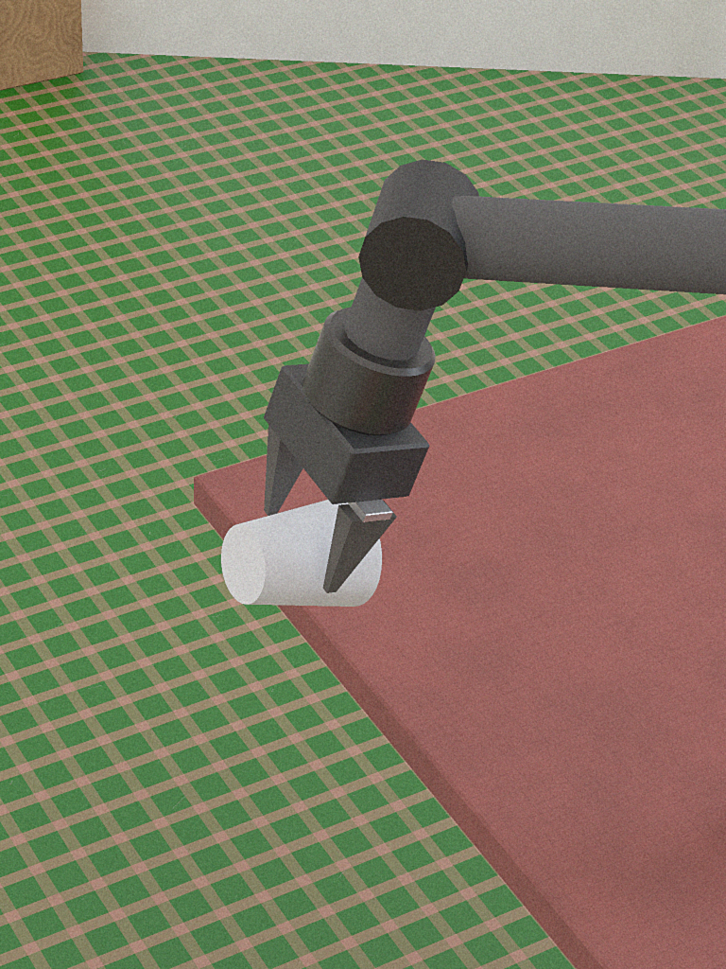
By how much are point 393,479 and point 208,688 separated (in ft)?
5.377

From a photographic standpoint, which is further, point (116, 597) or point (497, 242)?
point (116, 597)

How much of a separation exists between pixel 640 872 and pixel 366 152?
2.764 m

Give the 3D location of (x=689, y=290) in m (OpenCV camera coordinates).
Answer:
(0.177, -0.105, 1.221)

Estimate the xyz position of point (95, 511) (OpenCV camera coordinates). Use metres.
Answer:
(-0.379, 0.038, 3.201)

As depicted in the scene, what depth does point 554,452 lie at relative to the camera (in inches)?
70.56

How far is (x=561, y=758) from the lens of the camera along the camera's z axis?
1516 millimetres

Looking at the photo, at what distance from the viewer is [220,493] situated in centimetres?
173.0

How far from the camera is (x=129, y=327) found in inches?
140.85

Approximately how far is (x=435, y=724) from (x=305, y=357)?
2.035m

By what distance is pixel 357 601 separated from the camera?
4.579ft

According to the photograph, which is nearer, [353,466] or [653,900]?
[353,466]

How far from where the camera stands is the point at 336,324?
129.4 centimetres

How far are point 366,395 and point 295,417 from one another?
6.2 centimetres

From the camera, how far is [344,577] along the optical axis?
1354 millimetres

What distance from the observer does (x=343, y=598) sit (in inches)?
54.59

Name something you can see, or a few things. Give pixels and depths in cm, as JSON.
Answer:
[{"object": "cup", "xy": [293, 560], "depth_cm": 135.4}]

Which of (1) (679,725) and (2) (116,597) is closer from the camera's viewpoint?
(1) (679,725)
